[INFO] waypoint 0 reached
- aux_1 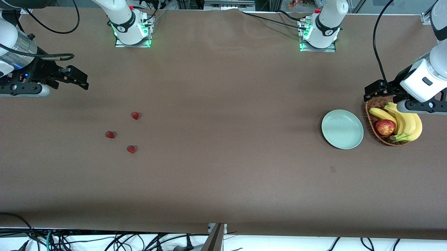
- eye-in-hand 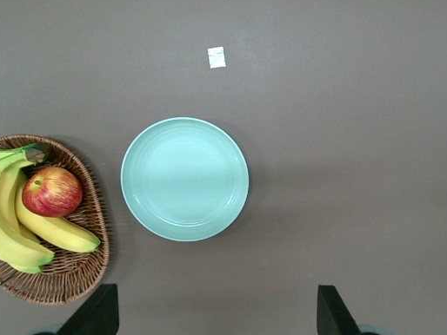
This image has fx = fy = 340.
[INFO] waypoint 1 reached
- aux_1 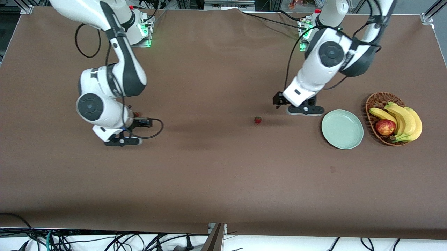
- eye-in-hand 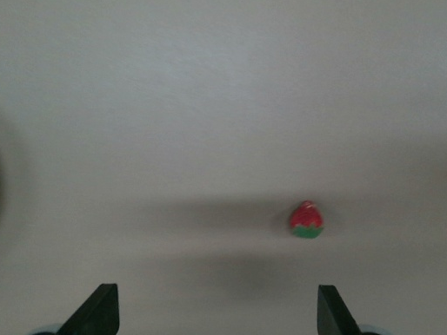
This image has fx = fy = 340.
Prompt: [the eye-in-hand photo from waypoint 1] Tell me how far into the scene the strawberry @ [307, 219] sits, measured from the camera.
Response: approximately 12.7 inches

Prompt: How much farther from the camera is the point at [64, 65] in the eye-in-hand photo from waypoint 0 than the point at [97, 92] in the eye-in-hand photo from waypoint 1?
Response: 7.8 inches

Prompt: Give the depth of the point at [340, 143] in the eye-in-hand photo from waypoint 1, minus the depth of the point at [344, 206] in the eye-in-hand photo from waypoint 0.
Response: -8.4 inches

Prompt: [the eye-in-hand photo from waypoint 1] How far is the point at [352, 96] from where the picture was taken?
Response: approximately 13.1 inches

